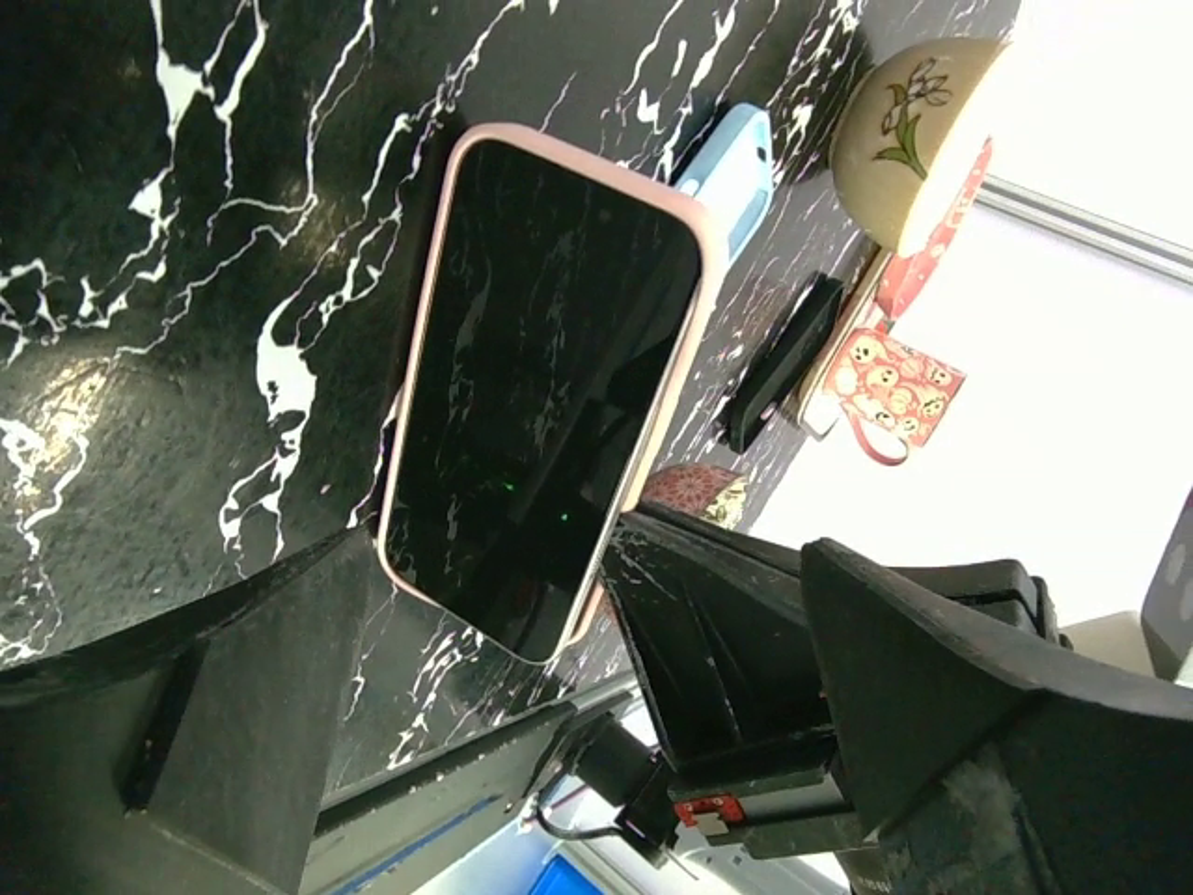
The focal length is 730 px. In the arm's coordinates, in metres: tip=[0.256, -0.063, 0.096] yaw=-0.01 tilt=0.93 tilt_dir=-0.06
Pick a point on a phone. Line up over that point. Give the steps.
Phone: at (573, 278)
Spot straight below the gripper: (309, 360)
Error right in the picture ≈ 0.050 m
Error up in the picture ≈ 0.015 m
Picture right, in the arm's axes = (cos(yaw), sin(yaw)) = (cos(-0.01), sin(-0.01)) = (1.000, -0.010)
Picture up, in the arm's axes = (-sin(yaw), cos(yaw)) = (0.010, 1.000)
Move = error right * picture right + error up * picture up = 0.050 * (1.000, -0.010) + 0.015 * (0.010, 1.000) = (0.050, 0.014) m
New position = tip + move = (0.256, -0.063) + (0.050, 0.014) = (0.306, -0.049) m
Distance to move = sqrt(0.050^2 + 0.014^2) = 0.052 m
Lined up to begin with (within 0.02 m)? 0.052 >= 0.02, so no
